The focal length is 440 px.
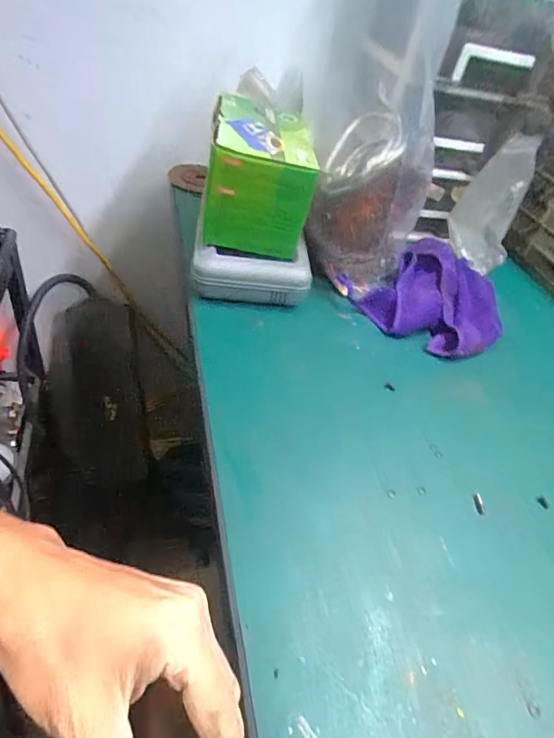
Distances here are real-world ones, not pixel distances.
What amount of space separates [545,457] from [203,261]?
0.377m

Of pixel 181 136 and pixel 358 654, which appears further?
pixel 181 136

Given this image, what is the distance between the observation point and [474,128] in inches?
22.56

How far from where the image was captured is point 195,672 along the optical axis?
0.186 meters

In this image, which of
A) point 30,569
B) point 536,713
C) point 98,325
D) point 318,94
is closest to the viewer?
point 30,569

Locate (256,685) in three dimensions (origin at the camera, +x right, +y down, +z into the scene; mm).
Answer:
(-11, 177, 247)

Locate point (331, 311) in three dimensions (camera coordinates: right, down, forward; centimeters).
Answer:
(6.2, -6.6, 50.7)

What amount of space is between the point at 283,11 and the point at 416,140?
25.4 cm

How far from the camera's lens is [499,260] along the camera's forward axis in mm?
646

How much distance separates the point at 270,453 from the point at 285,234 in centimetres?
23.7

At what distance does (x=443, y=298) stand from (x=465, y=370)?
0.095 meters

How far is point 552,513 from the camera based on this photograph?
357mm

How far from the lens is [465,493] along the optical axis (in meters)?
0.358

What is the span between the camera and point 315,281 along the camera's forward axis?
51.2 cm

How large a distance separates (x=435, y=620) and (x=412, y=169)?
410 mm

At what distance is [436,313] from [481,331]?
0.060m

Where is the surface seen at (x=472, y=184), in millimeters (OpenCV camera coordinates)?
(248, -234, 561)

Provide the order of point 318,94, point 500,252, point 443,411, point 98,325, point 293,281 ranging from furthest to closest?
1. point 98,325
2. point 318,94
3. point 500,252
4. point 293,281
5. point 443,411

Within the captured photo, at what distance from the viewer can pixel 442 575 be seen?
308 millimetres

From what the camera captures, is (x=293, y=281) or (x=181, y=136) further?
(x=181, y=136)

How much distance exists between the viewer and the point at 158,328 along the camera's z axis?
3.153ft

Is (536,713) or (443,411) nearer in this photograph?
(536,713)

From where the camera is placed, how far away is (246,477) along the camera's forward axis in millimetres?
358
